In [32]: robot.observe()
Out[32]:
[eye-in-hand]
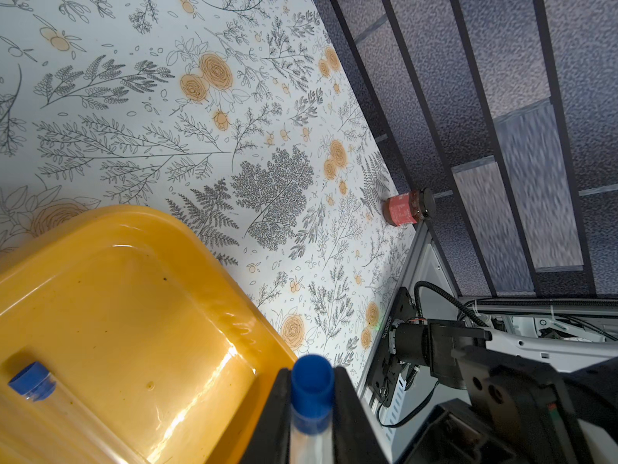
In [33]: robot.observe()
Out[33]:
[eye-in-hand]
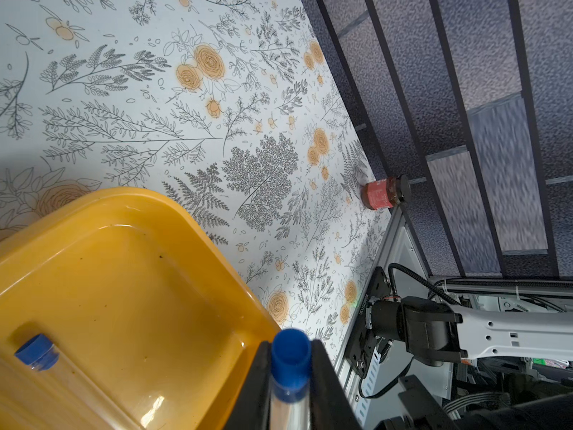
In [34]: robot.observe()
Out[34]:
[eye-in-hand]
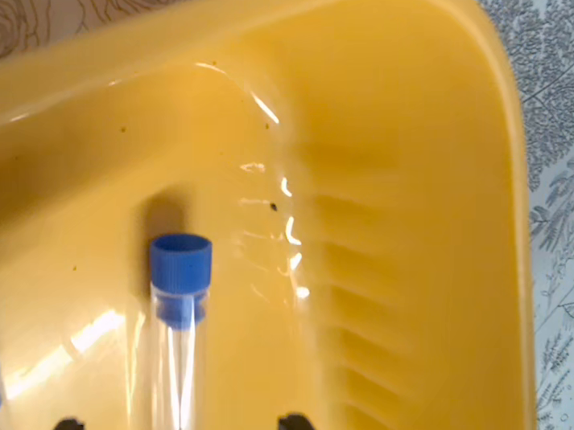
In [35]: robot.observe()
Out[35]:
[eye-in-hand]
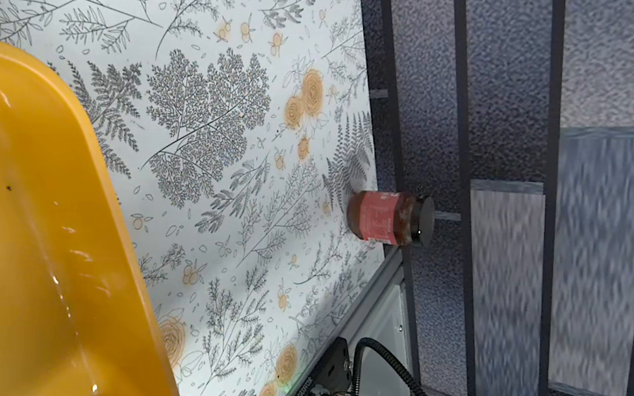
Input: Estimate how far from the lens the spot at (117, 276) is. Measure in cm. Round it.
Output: About 20 centimeters.
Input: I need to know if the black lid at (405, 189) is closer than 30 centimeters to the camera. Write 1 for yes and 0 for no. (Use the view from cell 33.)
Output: 0
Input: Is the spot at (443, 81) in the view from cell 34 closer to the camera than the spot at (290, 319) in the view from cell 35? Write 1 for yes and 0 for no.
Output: 1
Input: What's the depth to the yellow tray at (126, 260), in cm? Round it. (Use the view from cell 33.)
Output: About 21 centimeters.
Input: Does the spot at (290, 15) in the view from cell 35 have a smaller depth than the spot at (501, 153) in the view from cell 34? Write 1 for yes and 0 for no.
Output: 0
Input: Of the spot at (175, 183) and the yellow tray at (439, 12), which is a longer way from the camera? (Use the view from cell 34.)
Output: The spot at (175, 183).
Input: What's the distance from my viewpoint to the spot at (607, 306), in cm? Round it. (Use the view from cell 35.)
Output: About 64 centimeters.
